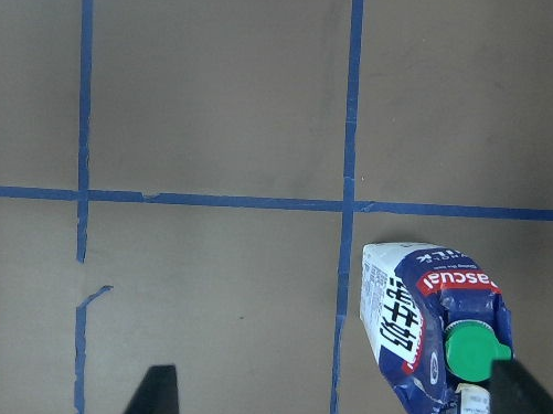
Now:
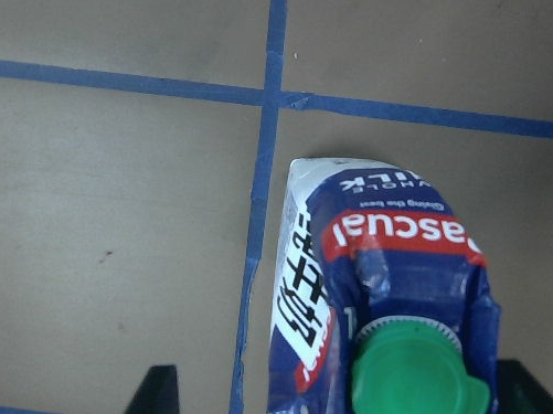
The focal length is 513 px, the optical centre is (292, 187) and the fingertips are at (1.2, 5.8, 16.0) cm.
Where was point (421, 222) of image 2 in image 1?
[466, 275]
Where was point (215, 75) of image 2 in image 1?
[311, 194]
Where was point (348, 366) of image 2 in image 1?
[443, 343]
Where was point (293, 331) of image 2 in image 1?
[396, 345]
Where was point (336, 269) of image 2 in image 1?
[430, 299]
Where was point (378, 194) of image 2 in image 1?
[441, 262]
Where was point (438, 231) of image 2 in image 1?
[476, 278]
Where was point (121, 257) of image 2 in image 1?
[250, 319]
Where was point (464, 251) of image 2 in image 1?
[489, 287]
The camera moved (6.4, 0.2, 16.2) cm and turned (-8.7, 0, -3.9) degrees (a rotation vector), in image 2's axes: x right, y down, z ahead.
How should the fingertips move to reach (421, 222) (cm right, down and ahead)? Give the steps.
Match in image 1: (466, 275)
Lens distortion: small
Corrected for the turn = (466, 275) rotated by (8.7, 0, 3.9) degrees = (460, 208)
Parallax in x = 460 - 421 = 39 px
Pixels from centre = 460 - 292 = 168 px
Depth = (focal length * move right - pixels from centre * move ahead) / parallax = (513 * 6.4 - 168 * 16.2) / 39 = (3283.2 - 2721.6) / 39 = 561.6 / 39 = 14.4 cm
Right of the camera = (x - centre x) * depth / focal length = (421 - 292) * 14.4 / 513 = 3.6 cm
Down from the camera = (y - centre y) * depth / focal length = (222 - 187) * 14.4 / 513 = 1.0 cm
From the fingertips = (right, down, depth) - fingertips = (3.6, 1.0, 14.4) - (1.2, 5.8, 16.0) = (2.4, -4.8, -1.6) cm
If I closed now, would that point be between the fingertips? no
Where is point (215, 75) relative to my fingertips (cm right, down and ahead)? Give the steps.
Match in image 1: (311, 194)
Lens distortion: small
Corrected for the turn = (311, 194) rotated by (8.7, 0, 3.9) degrees = (313, 117)
Parallax in x = 313 - 215 = 98 px
Pixels from centre = 313 - 292 = 21 px
Depth = (focal length * move right - pixels from centre * move ahead) / parallax = (513 * 6.4 - 21 * 16.2) / 98 = (3283.2 - 340.2) / 98 = 2943 / 98 = 30.0 cm
Right of the camera = (x - centre x) * depth / focal length = (215 - 292) * 30.0 / 513 = -4.5 cm
Down from the camera = (y - centre y) * depth / focal length = (75 - 187) * 30.0 / 513 = -6.5 cm
From the fingertips = (right, down, depth) - fingertips = (-4.5, -6.5, 30.0) - (1.2, 5.8, 16.0) = (-5.7, -12.3, 14.0) cm
If I closed now, would that point be between the fingertips? no
